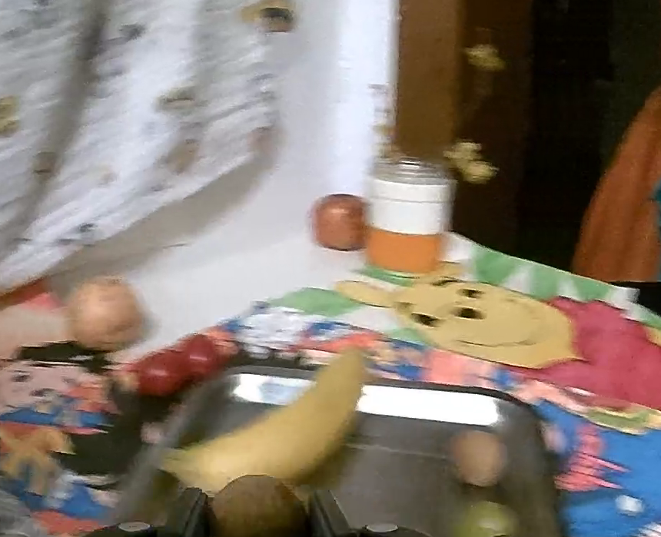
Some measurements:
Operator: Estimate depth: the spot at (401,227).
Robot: 546 mm
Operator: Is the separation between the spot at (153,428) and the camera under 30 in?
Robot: yes
